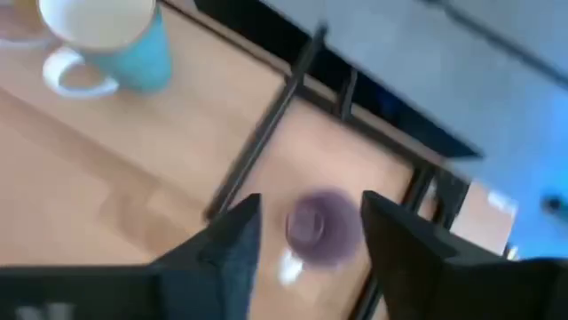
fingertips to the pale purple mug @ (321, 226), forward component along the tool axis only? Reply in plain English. About 16.8 cm, forward only.
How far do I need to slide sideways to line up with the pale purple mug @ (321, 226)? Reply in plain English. My estimate is 2.9 cm right.
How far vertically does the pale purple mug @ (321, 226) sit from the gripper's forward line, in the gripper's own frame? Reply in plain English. Nudge it 11.7 cm down.
